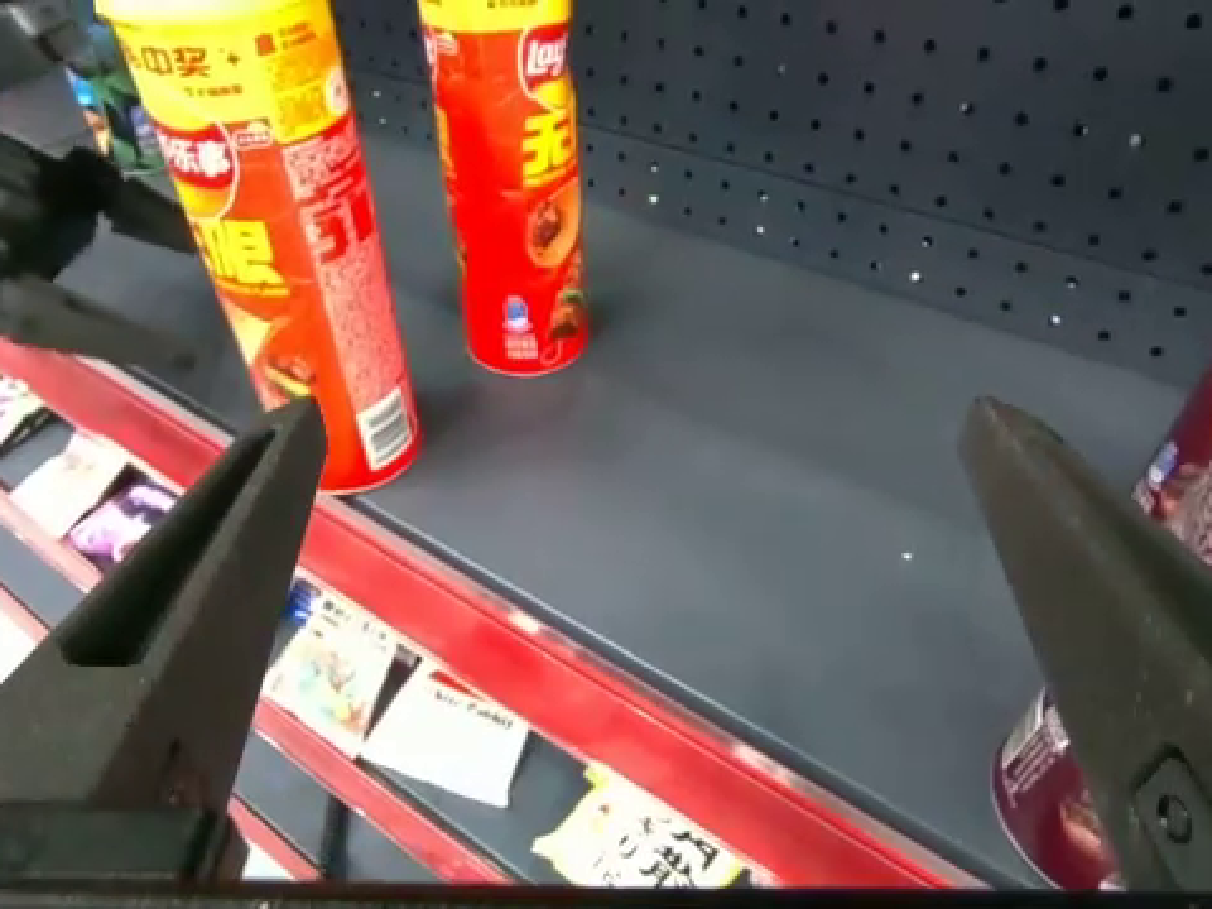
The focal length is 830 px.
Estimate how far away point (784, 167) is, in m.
0.476
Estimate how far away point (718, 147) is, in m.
0.491
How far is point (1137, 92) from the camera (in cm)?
36.1
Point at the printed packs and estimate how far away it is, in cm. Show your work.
Position in the image: (402, 720)
Edges: (390, 707), (511, 780)
Span in pixels = sqrt((511 - 390)^2 + (780 - 707)^2) = 141 px
Physical span: about 12.5 cm
Depth = focal length * physical span / span in pixels = 830 * 12.5 / 141 = 73.6 cm
